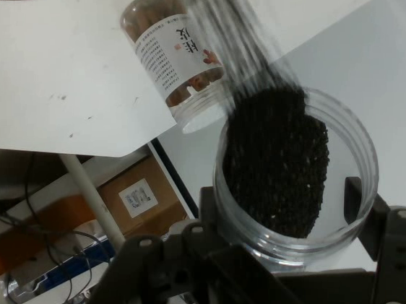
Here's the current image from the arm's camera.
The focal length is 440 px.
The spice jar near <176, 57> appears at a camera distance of 0.376 meters.
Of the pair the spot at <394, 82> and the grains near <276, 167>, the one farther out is the spot at <394, 82>.
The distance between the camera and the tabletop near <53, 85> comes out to 0.450 meters.
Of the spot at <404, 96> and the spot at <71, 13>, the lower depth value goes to the spot at <71, 13>.
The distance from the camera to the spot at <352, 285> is 0.112 meters.
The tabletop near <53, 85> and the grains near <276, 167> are 0.331 meters apart.
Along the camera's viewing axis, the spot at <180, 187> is 1.033 meters out.
